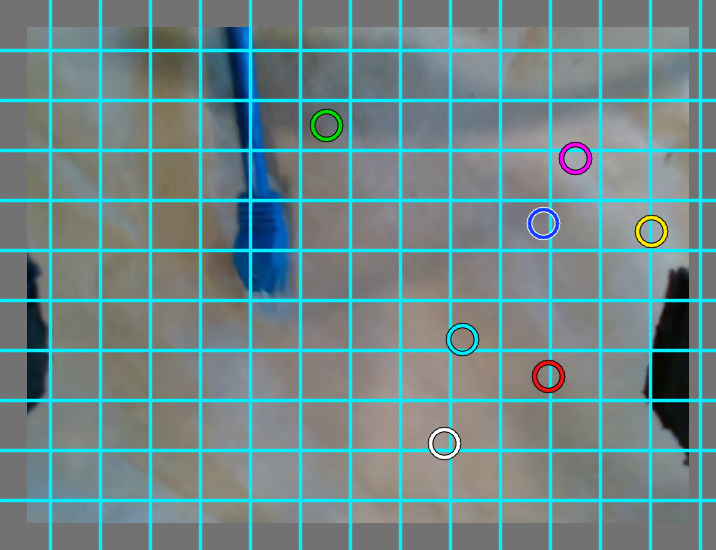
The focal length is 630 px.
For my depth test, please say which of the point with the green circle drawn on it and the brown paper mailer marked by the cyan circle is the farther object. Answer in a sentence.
The brown paper mailer marked by the cyan circle sits farther back.
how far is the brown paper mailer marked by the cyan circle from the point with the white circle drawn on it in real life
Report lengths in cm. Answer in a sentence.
The distance is about 4.0 centimetres.
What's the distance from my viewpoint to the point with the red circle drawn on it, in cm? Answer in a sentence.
The camera is 21.6 centimetres from the point with the red circle drawn on it.
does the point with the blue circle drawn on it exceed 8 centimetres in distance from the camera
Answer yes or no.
Yes
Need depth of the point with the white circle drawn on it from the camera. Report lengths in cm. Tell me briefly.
Somewhere near 21.9 centimetres.
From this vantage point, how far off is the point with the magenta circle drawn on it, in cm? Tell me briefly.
Roughly 19.2 centimetres.
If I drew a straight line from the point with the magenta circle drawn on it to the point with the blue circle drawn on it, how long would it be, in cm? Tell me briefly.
approx 2.2 centimetres
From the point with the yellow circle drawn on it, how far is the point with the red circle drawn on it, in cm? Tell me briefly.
Roughly 5.8 centimetres.
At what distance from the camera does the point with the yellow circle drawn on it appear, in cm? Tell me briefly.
Close to 20.3 centimetres.
